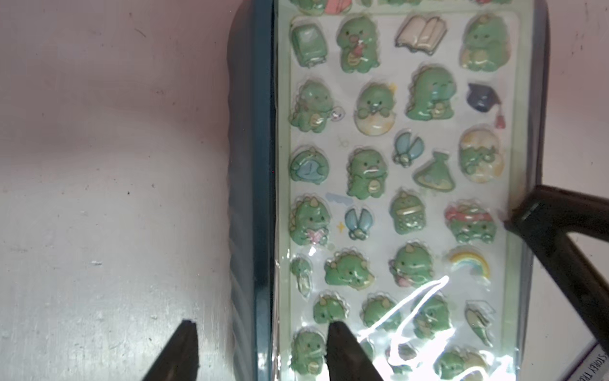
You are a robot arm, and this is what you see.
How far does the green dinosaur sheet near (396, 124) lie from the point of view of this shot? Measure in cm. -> That's 13.7 cm.
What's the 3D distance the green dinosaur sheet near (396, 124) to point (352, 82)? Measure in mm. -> roughly 24 mm
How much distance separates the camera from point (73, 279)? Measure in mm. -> Estimated at 133 mm.
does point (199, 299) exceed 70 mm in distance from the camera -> yep
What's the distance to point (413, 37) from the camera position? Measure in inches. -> The camera is 5.1 in from point (413, 37).
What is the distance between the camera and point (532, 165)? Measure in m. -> It's roughly 0.147 m from the lens.
